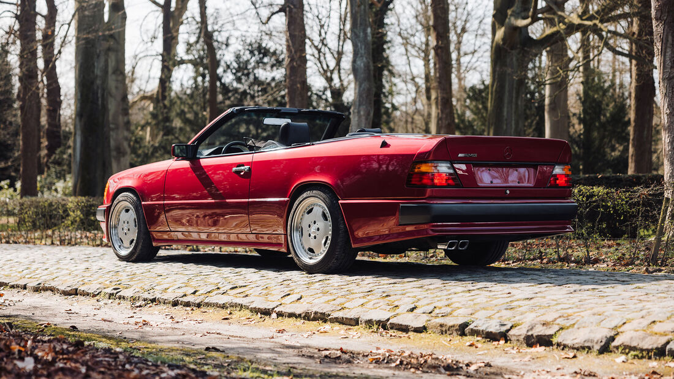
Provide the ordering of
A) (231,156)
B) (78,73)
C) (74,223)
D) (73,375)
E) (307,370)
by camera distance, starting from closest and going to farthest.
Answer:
(73,375), (307,370), (231,156), (74,223), (78,73)

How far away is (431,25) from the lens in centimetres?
1911

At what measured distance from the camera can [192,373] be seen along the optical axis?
11.9ft

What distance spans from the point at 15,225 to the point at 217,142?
830cm

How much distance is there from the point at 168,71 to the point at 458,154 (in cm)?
2178

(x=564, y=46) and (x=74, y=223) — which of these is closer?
(x=74, y=223)

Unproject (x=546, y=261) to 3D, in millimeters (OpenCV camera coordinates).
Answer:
(2678, 925, 9188)

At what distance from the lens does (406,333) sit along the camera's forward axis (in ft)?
16.7

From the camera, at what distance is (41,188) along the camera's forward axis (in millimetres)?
27266

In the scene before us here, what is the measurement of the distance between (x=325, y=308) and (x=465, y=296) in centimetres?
111

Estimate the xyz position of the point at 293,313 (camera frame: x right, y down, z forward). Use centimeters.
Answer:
(-35, 99, 574)

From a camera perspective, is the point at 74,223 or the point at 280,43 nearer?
the point at 74,223

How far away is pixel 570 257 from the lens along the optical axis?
9.14 m

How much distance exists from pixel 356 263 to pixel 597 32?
29.1 feet

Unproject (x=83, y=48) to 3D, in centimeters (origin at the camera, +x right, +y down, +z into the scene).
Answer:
(-624, -349, 1769)

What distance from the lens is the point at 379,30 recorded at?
2253cm

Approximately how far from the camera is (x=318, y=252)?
7.07 metres

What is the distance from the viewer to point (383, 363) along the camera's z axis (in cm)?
427

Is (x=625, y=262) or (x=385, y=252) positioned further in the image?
(x=625, y=262)

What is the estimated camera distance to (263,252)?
9.66 meters

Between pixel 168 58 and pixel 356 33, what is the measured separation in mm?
12836

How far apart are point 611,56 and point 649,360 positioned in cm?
3246

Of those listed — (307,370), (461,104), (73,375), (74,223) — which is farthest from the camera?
(461,104)
